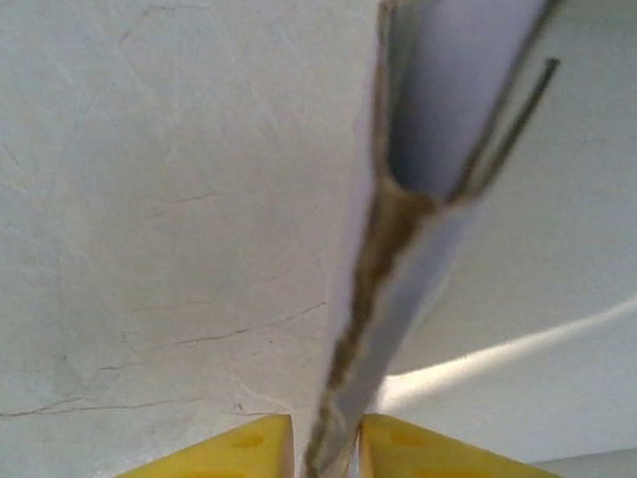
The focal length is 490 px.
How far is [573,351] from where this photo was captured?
158 millimetres

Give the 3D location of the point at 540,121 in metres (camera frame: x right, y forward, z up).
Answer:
(0.063, 0.139, 0.033)

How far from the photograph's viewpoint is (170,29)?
10.9 centimetres

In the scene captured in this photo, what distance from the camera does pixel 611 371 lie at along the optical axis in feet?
0.54

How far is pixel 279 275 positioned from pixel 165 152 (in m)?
0.04

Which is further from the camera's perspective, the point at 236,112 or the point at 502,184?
the point at 502,184

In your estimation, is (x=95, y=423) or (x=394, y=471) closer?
(x=394, y=471)

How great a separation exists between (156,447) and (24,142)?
0.08m

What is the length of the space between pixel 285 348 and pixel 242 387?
0.01 meters

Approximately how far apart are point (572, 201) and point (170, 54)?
12.0cm

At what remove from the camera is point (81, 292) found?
0.359 feet

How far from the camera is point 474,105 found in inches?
5.18

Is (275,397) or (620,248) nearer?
(275,397)

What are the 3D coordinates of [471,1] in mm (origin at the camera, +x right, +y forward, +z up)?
(40, 128, 62)

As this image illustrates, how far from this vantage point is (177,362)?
4.64 inches

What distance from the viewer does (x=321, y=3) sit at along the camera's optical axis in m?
0.12

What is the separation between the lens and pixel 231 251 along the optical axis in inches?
4.68

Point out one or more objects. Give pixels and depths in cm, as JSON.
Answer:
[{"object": "paper box", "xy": [442, 105], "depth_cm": 12.9}]
